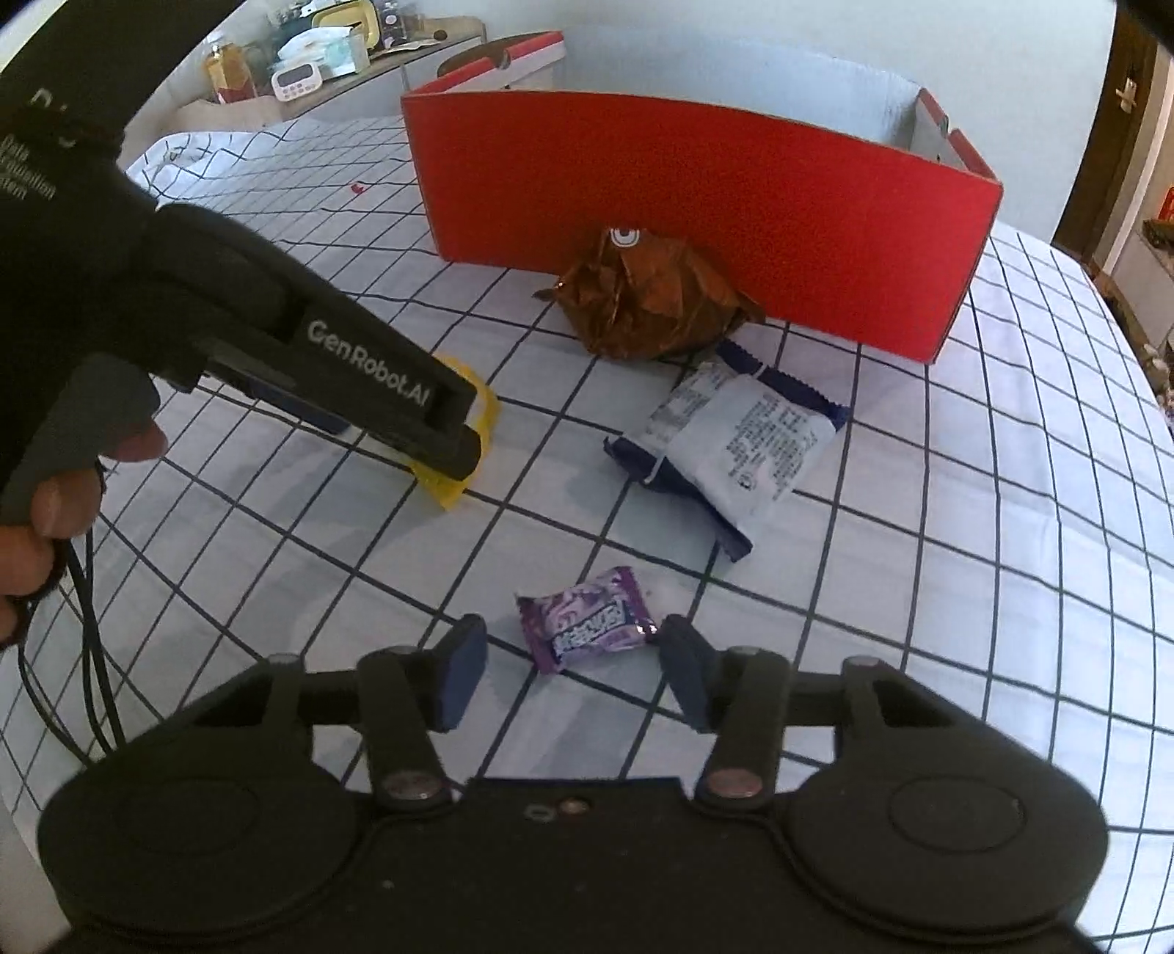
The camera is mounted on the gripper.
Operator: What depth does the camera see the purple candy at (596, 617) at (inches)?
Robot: Approx. 6.5 inches.
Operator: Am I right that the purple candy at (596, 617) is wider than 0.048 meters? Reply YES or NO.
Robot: NO.
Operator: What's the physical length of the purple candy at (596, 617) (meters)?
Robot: Approx. 0.039 meters.
